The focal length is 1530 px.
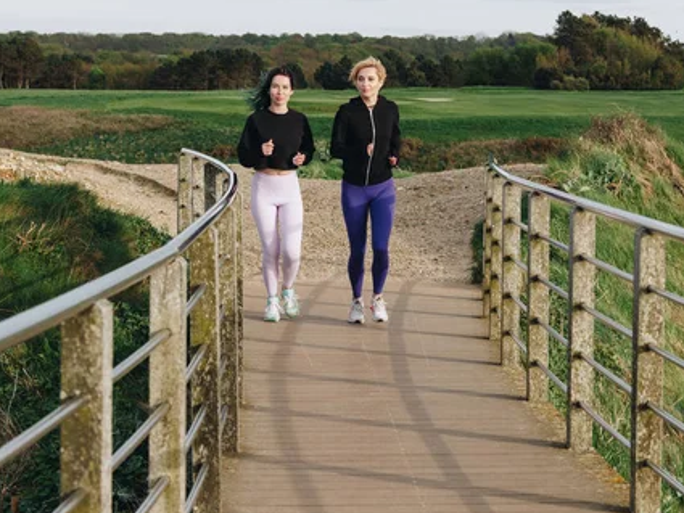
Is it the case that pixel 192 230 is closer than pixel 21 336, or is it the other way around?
pixel 21 336

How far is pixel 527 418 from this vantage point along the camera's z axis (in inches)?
346

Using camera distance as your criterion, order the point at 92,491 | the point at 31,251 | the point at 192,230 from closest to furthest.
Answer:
the point at 92,491
the point at 192,230
the point at 31,251

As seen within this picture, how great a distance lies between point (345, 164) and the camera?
37.0 ft

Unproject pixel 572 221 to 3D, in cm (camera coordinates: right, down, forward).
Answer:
(115, -18, 761)

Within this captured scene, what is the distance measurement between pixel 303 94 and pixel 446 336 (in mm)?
63739

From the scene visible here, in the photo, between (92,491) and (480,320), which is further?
(480,320)

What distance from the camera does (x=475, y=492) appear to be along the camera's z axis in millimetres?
7158

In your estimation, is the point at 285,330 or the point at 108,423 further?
the point at 285,330

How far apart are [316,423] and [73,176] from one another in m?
13.9

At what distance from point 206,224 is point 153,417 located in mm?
1326

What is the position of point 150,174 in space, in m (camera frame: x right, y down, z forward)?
(-2.97, -1.27, 23.77)

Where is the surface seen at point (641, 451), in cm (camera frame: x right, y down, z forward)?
(131, 85, 668)

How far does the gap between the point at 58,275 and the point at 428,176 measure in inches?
437

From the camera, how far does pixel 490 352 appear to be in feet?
36.2

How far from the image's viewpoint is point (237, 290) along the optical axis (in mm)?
8441

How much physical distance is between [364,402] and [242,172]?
15.0 m

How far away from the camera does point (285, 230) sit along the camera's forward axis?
11.4m

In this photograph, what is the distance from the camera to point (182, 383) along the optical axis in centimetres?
529

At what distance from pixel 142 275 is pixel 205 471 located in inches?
86.0

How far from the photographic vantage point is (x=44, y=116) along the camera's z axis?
52880 mm

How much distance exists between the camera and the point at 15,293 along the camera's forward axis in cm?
1258

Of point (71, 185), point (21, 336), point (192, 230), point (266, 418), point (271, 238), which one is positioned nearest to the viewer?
point (21, 336)
